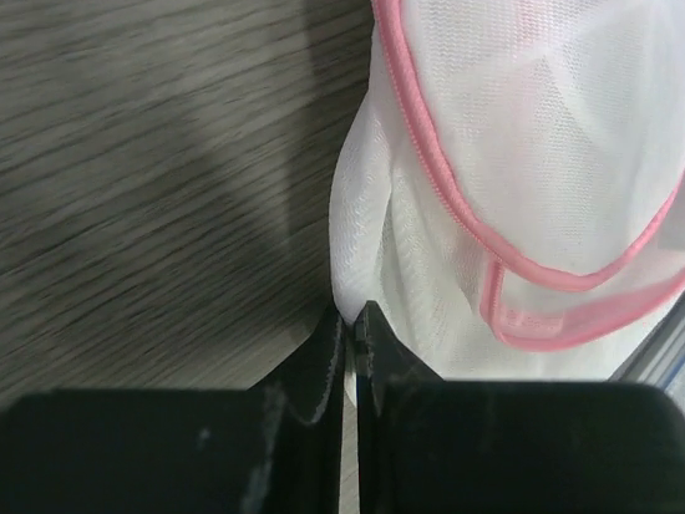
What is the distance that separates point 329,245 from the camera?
14.2 cm

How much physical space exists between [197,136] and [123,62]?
0.020 m

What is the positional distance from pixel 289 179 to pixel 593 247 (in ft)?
0.402

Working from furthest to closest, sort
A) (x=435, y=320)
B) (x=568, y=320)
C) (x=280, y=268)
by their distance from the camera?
(x=568, y=320) → (x=435, y=320) → (x=280, y=268)

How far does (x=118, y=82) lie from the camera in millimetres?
95

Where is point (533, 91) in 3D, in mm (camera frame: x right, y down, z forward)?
(57, -49, 141)

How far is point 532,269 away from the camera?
163 mm

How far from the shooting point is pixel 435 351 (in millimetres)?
167

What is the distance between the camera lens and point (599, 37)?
15.0 cm

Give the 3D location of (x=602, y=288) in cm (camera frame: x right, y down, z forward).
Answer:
(10.8, 1.3, 19.8)

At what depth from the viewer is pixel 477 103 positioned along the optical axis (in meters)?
0.135

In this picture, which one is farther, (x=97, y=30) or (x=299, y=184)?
(x=299, y=184)

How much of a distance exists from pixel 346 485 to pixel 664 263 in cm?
19.2

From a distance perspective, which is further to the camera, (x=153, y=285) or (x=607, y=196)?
(x=607, y=196)

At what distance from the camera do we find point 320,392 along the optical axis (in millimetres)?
77

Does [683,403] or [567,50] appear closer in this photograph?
[567,50]

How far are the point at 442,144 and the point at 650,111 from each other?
101mm

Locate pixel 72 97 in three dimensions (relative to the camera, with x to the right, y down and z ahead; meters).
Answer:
(-0.050, -0.030, 0.091)

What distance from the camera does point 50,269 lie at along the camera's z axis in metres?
0.098

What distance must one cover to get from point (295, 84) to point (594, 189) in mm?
115

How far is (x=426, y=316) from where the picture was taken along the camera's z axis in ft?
0.522

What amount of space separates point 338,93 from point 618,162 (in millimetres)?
111

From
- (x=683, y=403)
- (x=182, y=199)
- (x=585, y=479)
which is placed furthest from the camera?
(x=683, y=403)
